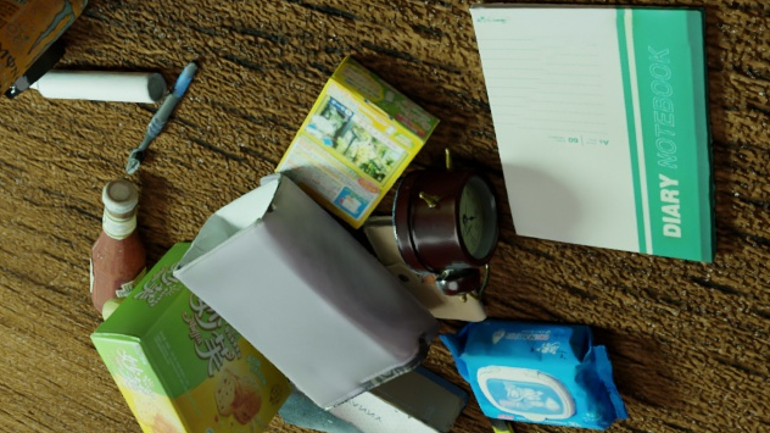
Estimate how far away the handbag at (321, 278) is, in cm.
97.8
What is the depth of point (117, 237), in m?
1.15
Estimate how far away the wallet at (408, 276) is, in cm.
96.9
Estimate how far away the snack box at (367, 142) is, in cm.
89.0
